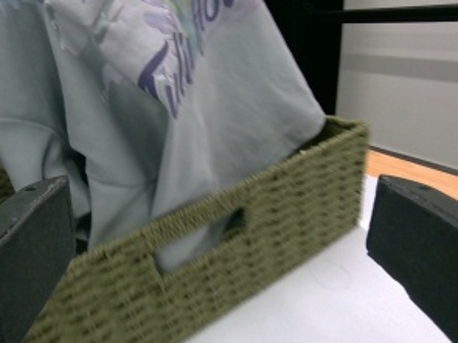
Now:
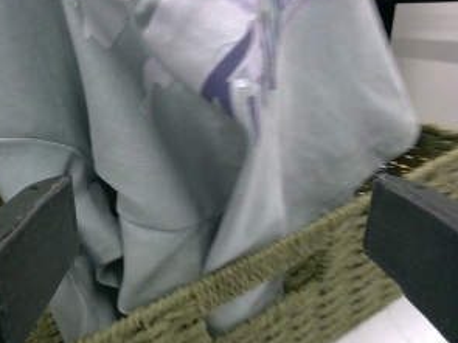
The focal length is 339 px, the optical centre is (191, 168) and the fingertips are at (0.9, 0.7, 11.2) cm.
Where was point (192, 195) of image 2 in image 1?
[139, 161]
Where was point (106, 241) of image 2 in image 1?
[79, 199]
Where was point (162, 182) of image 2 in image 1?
[117, 150]
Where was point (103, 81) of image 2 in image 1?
[74, 77]
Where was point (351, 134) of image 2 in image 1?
[267, 122]
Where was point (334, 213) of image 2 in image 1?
[250, 178]
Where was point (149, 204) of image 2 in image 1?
[108, 165]
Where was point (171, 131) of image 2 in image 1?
[124, 114]
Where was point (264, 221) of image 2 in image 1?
[193, 180]
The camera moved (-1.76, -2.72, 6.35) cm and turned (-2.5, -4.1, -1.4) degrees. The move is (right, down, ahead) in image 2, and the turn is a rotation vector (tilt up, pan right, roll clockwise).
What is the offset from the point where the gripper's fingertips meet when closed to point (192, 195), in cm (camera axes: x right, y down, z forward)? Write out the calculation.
Same point in image 1: (139, 161)
Lens distortion: small
Corrected for the turn = (139, 161) rotated by (2.5, 4.1, 1.4) degrees = (164, 145)
Shift in y = 145 - 195 = -50 px
Pixels from centre = 145 - 168 = -23 px
Depth = (focal length * move down - pixels from centre * move ahead) / shift = (339 * (-2.72) - (-23) * 6.35) / (-50) = (-922.08 - (-146.05)) / (-50) = -776.03 / (-50) = 15.5 cm
Right of the camera = (x - centre x) * depth / focal length = (192 - 191) * 15.5 / 339 = 0.0 cm
Down from the camera = (y - centre y) * depth / focal length = (195 - 168) * 15.5 / 339 = 1.2 cm
From the fingertips = (right, down, depth) - fingertips = (0.0, 1.2, 15.5) - (0.9, 0.7, 11.2) = (-0.9, 0.5, 4.3) cm
Between the fingers? no
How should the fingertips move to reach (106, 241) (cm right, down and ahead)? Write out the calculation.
Same point in image 1: (79, 199)
Lens distortion: small
Corrected for the turn = (79, 199) rotated by (2.5, 4.1, 1.4) degrees = (105, 181)
Shift in y = 181 - 241 = -60 px
Pixels from centre = 181 - 168 = 13 px
Depth = (focal length * move down - pixels from centre * move ahead) / shift = (339 * (-2.72) - 13 * 6.35) / (-60) = (-922.08 - 82.55) / (-60) = -1004.63 / (-60) = 16.7 cm
Right of the camera = (x - centre x) * depth / focal length = (106 - 191) * 16.7 / 339 = -4.2 cm
Down from the camera = (y - centre y) * depth / focal length = (241 - 168) * 16.7 / 339 = 3.6 cm
From the fingertips = (right, down, depth) - fingertips = (-4.2, 3.6, 16.7) - (0.9, 0.7, 11.2) = (-5.1, 2.9, 5.5) cm
Between the fingers? no
